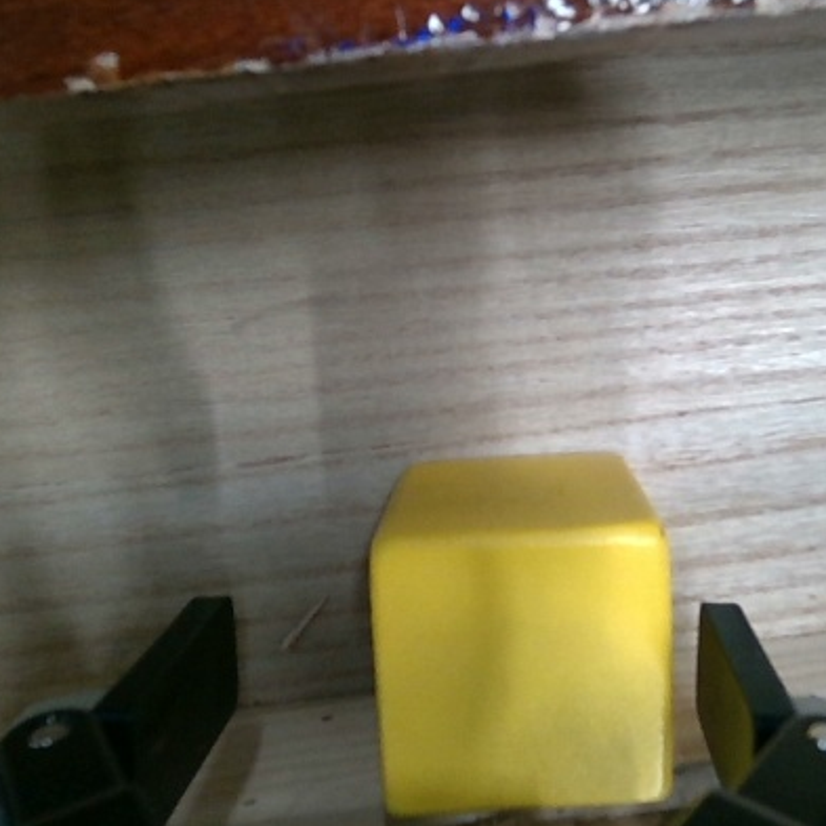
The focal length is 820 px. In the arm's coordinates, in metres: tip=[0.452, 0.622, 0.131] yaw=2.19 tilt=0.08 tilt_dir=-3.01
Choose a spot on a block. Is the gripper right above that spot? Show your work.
Block: pixel (520, 631)
Spot straight below the gripper: (475, 625)
Offset right in the picture ≈ 0.008 m
Offset up in the picture ≈ 0.010 m
Picture right, in the arm's axes = (cos(yaw), sin(yaw)) = (cos(2.19), sin(2.19)) = (-0.580, 0.814)
Picture up, in the arm's axes = (-sin(yaw), cos(yaw)) = (-0.814, -0.580)
Move = offset right × picture right + offset up × picture up = 0.008 × (-0.580, 0.814) + 0.010 × (-0.814, -0.580) = (-0.013, 0.001) m
Goal = tip + move = (0.452, 0.622) + (-0.013, 0.001) = (0.439, 0.623) m
Length of the move = √((-0.013)² + 0.001²) = 0.013 m
Lined up (within 0.02 m)? 0.013 < 0.02, so yes
